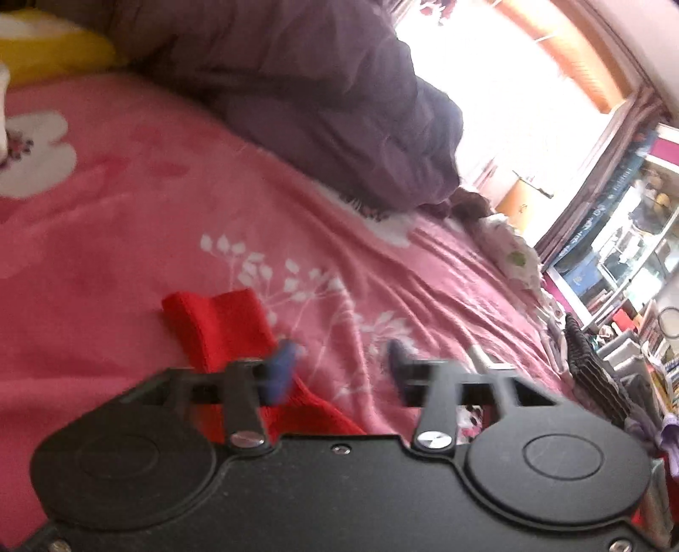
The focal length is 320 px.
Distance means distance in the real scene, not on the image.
measured distance pixel [426, 41] to pixel [324, 144] ... 303 cm
farthest of pixel [136, 456] and pixel [151, 182] ... pixel [151, 182]
depth at pixel [245, 357] ... 17 cm
